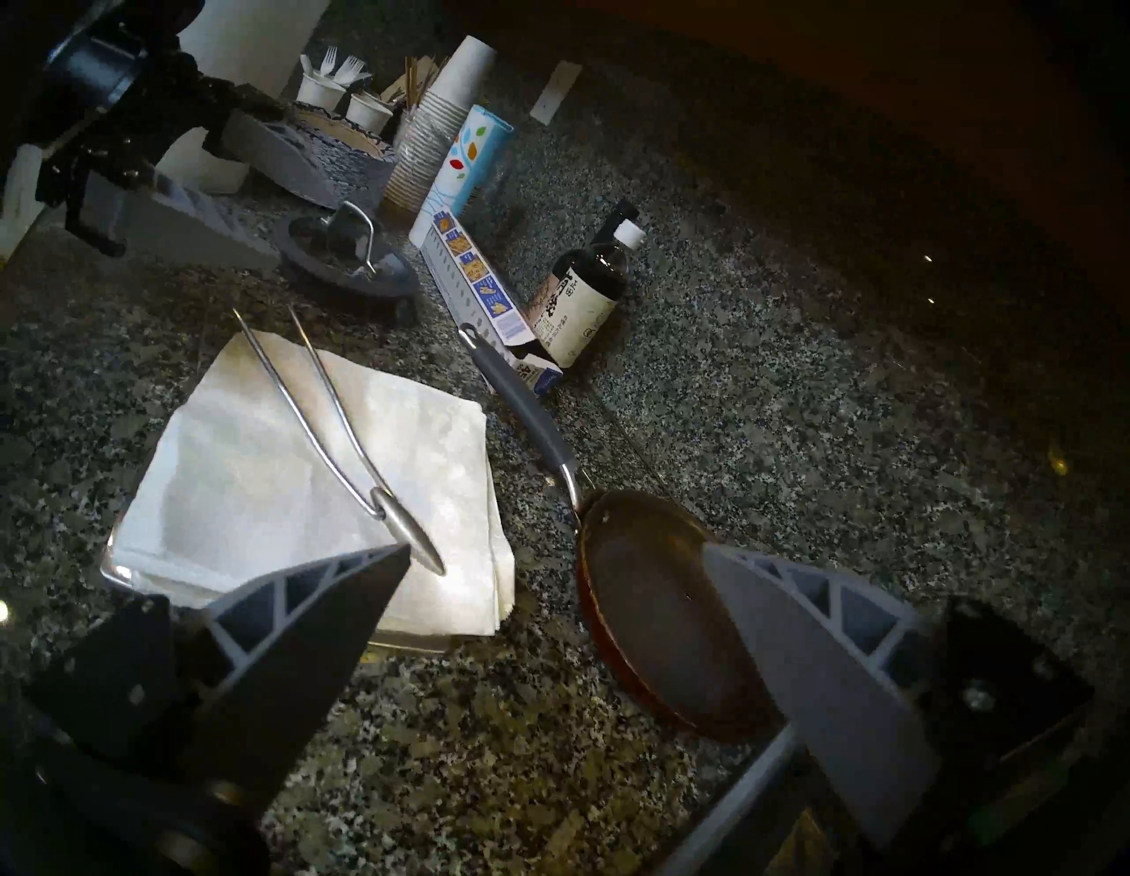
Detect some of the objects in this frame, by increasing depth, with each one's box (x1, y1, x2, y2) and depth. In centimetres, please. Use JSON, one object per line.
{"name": "white paper towel", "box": [113, 333, 514, 635], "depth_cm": 16.8}
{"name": "metal tongs", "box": [233, 308, 445, 576], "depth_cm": 21.1}
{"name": "frying pan", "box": [459, 325, 783, 742], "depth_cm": 31.8}
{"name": "dark glass bottle", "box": [527, 220, 645, 368], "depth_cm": 47.8}
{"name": "stack of paper cups", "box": [409, 105, 514, 248], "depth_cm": 53.6}
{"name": "small white cup", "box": [429, 36, 496, 111], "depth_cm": 60.0}
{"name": "stack of paper cups", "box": [385, 36, 496, 212], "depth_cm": 64.6}
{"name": "small white cup", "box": [296, 72, 345, 111], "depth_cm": 66.5}
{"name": "small white cup", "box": [346, 91, 393, 134], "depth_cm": 71.5}
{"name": "white plastic fork", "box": [334, 56, 365, 86], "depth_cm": 76.7}

